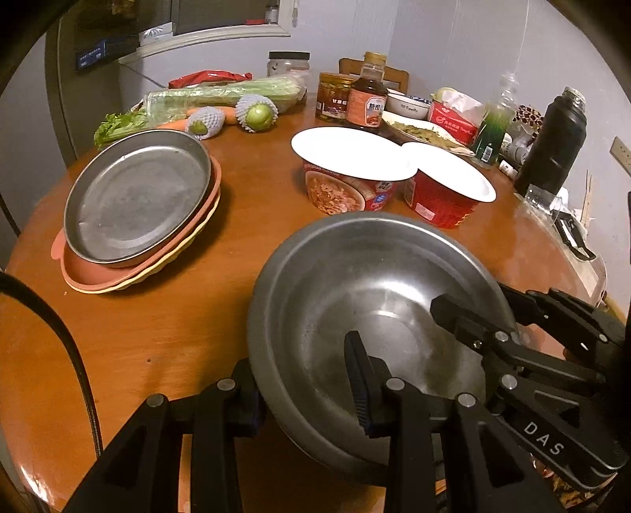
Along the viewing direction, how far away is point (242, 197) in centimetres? Approximately 21.2 centimeters.
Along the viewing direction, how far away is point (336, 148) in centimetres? Approximately 20.3 centimeters.
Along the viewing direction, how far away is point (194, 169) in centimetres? Approximately 17.4 centimeters.
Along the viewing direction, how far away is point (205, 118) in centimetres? Approximately 26.9 centimeters.
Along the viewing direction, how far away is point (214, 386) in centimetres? Approximately 7.5 centimeters.
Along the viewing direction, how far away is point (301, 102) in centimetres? Approximately 46.4 centimeters.
